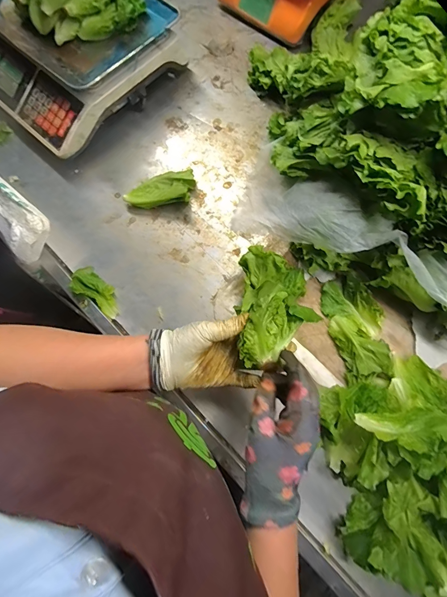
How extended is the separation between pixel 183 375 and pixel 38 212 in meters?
0.328

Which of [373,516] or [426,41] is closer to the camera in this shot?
[426,41]

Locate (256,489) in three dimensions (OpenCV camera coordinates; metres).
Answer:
(0.032, 0.163, 0.309)

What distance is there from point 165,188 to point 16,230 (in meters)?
0.227

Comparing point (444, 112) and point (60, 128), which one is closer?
point (444, 112)

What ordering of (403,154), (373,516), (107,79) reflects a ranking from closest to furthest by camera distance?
(403,154), (373,516), (107,79)

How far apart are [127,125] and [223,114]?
0.190m

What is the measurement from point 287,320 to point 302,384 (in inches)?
3.49

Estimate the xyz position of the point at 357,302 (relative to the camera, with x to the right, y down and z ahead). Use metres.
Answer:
(0.210, 0.000, 0.477)

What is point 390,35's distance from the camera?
318 millimetres

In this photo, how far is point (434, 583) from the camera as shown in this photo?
1.378 feet

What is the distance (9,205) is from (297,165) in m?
0.436

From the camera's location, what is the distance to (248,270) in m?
0.449

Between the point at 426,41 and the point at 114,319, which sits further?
the point at 114,319

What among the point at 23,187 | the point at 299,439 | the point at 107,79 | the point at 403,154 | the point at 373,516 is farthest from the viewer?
the point at 23,187

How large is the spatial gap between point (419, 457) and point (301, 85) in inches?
19.65

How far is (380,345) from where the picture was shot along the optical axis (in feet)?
1.441

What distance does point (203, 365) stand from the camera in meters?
0.387

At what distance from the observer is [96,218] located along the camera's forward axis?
1.753ft

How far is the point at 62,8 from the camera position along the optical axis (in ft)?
1.447

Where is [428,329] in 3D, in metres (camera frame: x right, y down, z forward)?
(0.313, 0.041, 0.466)

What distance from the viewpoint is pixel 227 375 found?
0.397 m

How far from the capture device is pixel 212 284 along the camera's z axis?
0.507 metres
